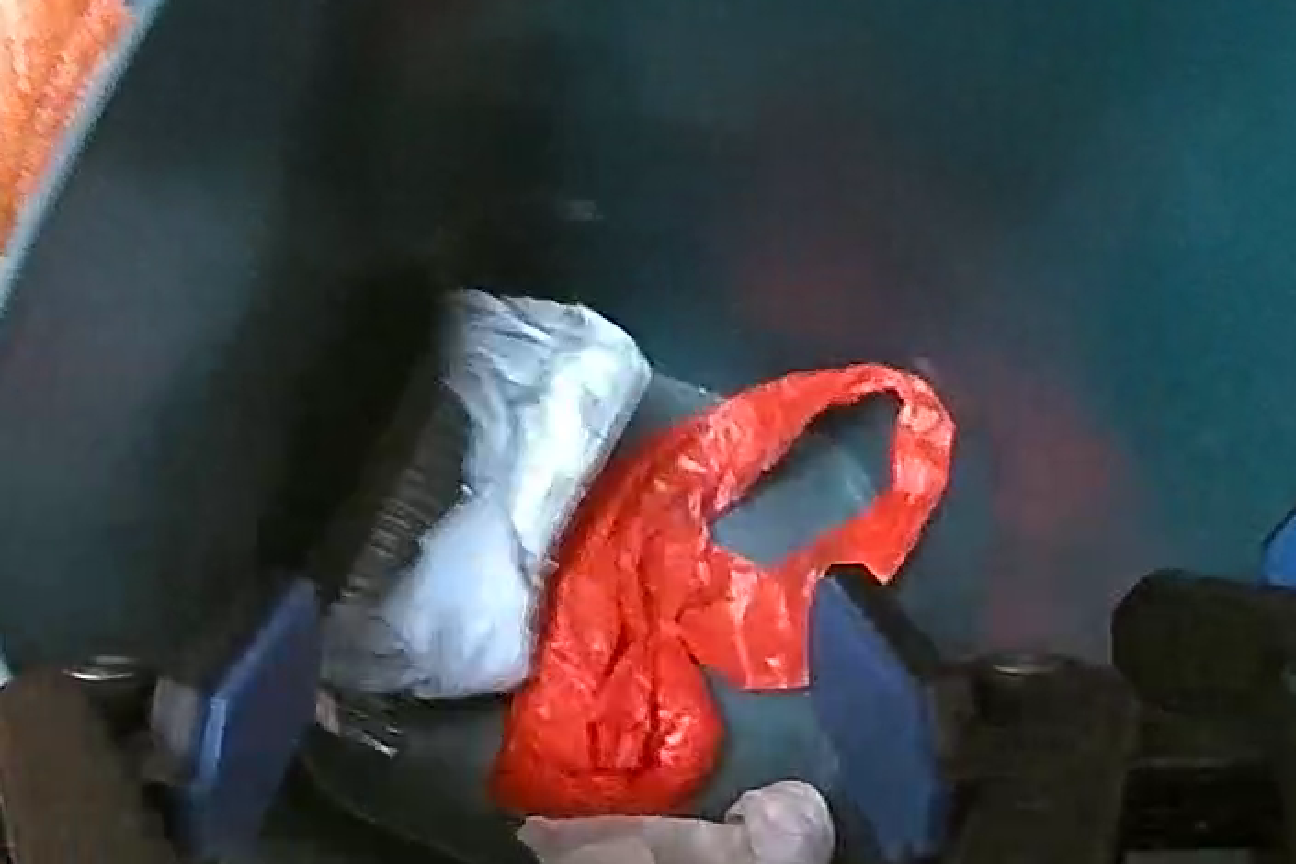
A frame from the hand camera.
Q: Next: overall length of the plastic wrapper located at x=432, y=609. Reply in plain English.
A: The estimate for the length of the plastic wrapper located at x=432, y=609 is 12.7 centimeters.
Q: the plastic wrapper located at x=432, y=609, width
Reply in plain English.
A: A grasp on the plastic wrapper located at x=432, y=609 requires a jaw opening of about 5.1 centimeters.
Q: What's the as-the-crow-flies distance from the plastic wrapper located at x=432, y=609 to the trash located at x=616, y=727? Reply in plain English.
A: The real-world distance between the plastic wrapper located at x=432, y=609 and the trash located at x=616, y=727 is approximately 6.3 centimeters.
